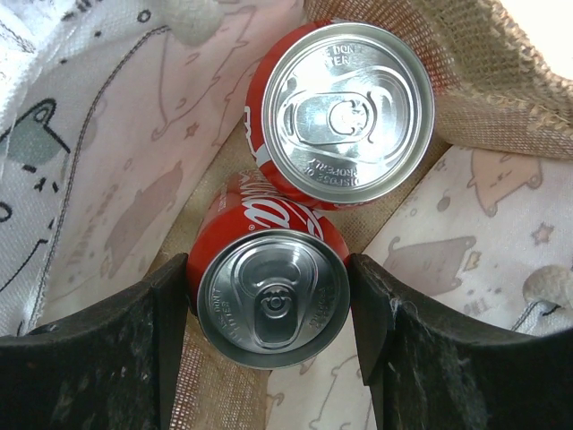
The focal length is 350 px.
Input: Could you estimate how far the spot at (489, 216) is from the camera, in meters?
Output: Depth: 0.157 meters.
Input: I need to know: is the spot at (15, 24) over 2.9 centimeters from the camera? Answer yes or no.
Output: Yes.
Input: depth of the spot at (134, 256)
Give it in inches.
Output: It's 7.4 inches away.
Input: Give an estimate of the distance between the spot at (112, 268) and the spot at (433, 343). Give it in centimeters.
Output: It comes to 14.2 centimeters.
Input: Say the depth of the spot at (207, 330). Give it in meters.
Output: About 0.119 meters.
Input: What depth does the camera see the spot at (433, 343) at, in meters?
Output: Looks like 0.066 meters.
